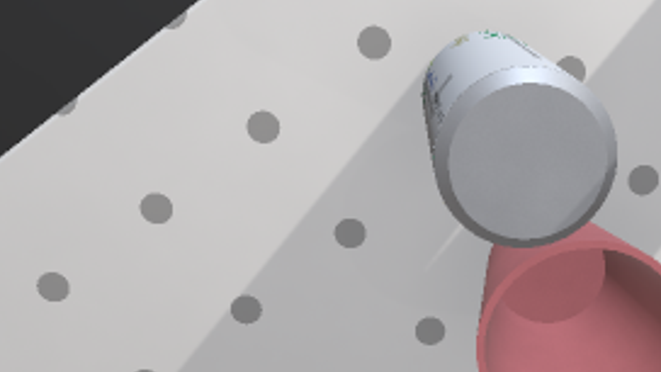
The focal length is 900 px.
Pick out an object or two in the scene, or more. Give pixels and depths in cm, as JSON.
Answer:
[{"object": "cup", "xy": [582, 336], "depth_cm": 37.8}, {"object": "can", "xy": [516, 142], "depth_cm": 24.6}]

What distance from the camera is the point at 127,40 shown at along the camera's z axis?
1.315m

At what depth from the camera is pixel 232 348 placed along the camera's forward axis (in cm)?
41.3

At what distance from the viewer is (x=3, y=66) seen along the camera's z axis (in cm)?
133.7

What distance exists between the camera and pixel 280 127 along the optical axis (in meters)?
0.387
